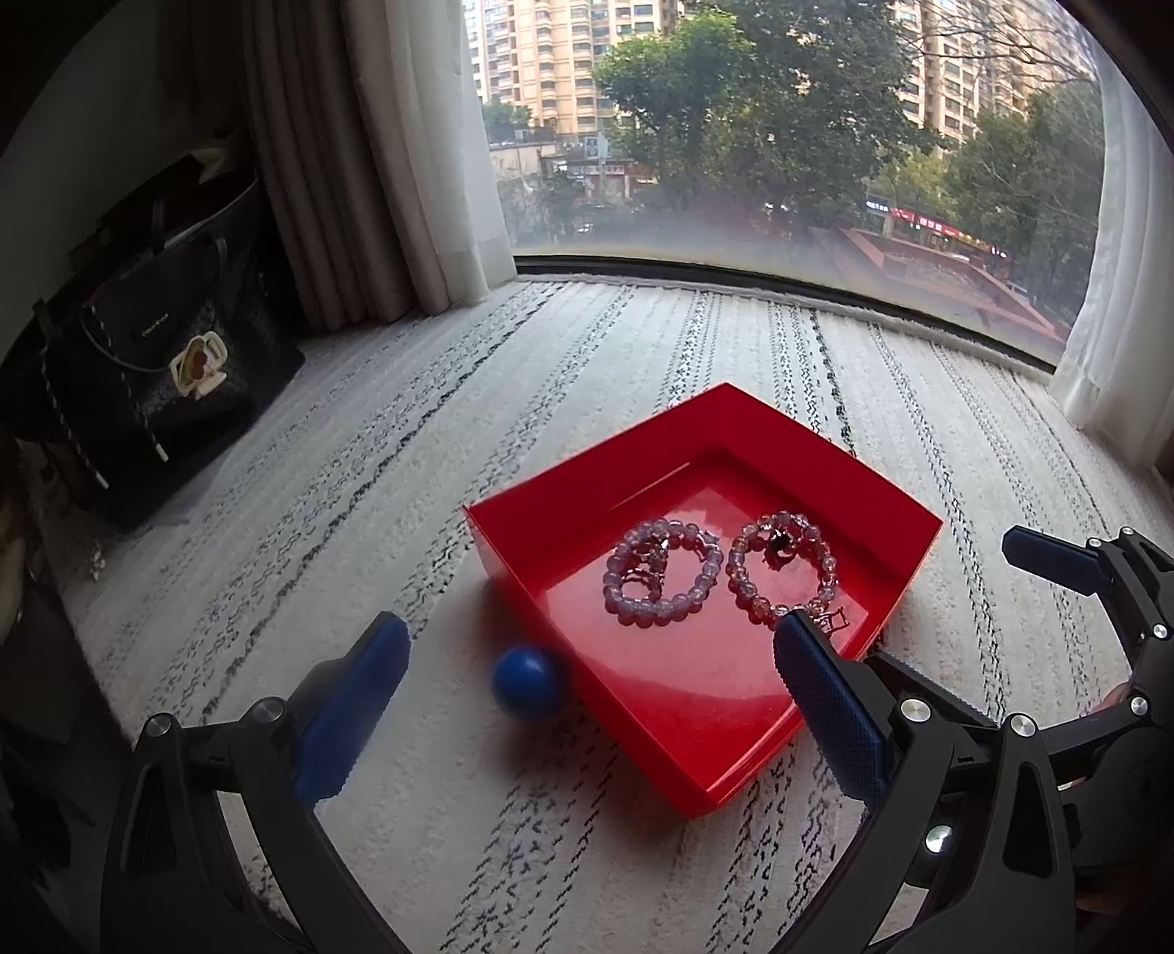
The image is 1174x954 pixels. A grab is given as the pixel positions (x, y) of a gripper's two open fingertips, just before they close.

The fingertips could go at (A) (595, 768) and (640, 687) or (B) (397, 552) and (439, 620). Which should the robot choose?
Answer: A

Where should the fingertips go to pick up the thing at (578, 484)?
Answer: [[461, 683], [561, 597]]

